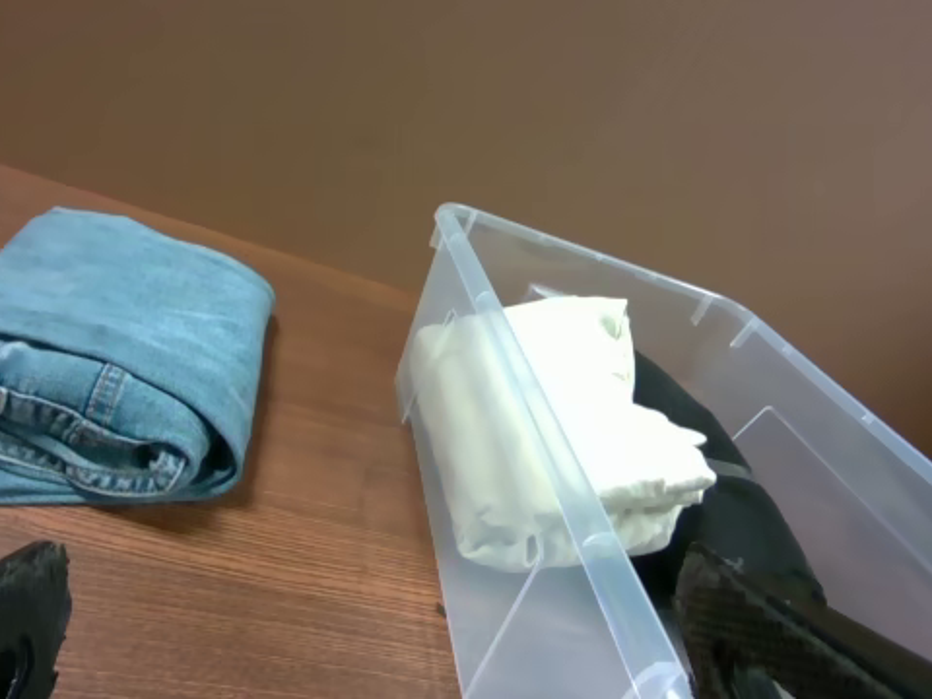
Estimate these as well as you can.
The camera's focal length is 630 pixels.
wrist-cam fingertip alignment to the container at [560, 633]: 0.062m to the right / 0.108m down
lateral correction for the black garment at [736, 523]: 0.188m to the right
the denim at [59, 395] left/right of gripper: left
